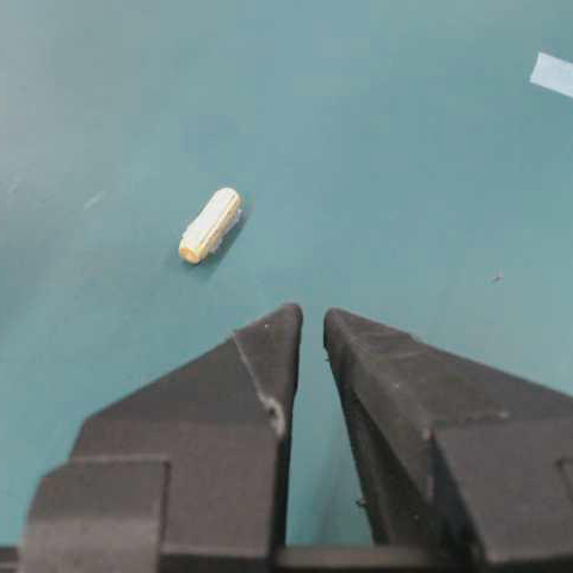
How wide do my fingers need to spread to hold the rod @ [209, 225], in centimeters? About 1.1 centimetres
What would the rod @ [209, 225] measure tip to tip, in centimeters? About 2.5 centimetres
